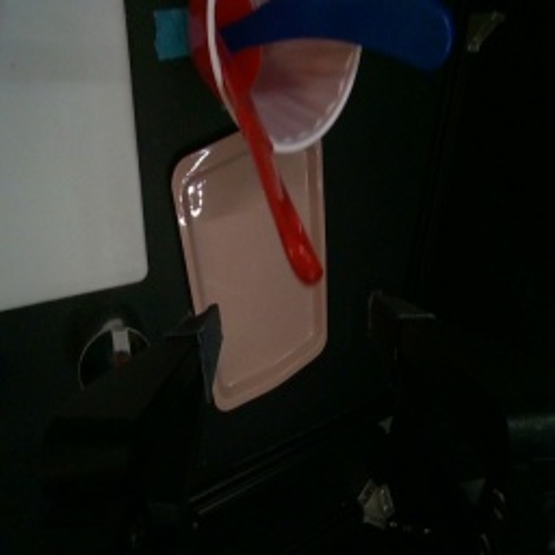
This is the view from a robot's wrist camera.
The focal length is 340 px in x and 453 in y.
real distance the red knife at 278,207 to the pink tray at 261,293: 230 millimeters
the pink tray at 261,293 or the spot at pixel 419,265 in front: The pink tray at 261,293
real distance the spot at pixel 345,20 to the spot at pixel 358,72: 166 millimeters
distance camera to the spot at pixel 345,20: 179 millimeters
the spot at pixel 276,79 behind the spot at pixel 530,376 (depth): 170 millimeters
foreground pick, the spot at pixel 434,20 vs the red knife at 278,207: The red knife at 278,207
